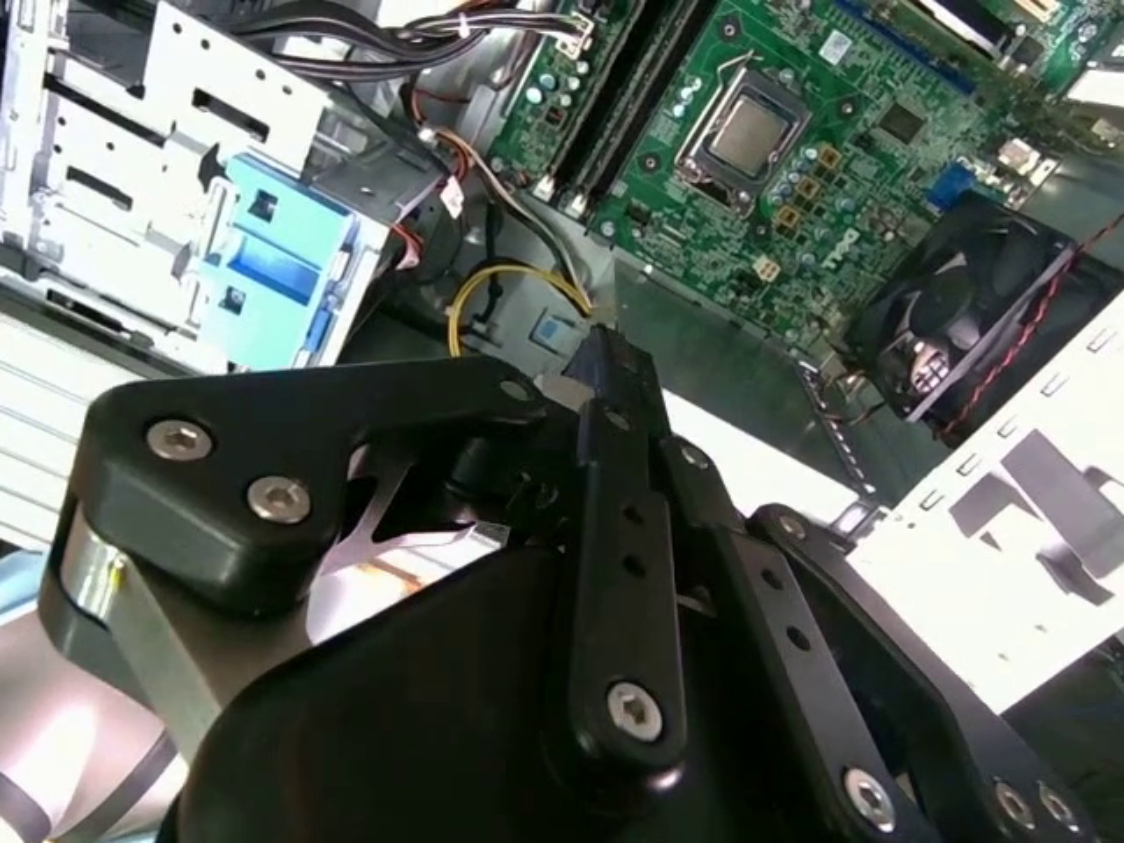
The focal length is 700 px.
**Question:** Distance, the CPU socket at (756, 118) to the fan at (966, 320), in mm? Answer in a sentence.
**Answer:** In the real scene, the CPU socket at (756, 118) and the fan at (966, 320) are separated by 152mm, point to point.

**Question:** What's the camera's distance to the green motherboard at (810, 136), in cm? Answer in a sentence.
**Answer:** The green motherboard at (810, 136) has a depth from the camera of 37cm.

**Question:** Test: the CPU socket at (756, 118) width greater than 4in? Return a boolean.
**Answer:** false

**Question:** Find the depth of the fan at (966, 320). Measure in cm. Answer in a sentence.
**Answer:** Relative to the camera, the fan at (966, 320) sits at a depth of 30cm.

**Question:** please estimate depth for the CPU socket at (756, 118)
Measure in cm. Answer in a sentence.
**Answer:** The depth of the CPU socket at (756, 118) is 36cm.

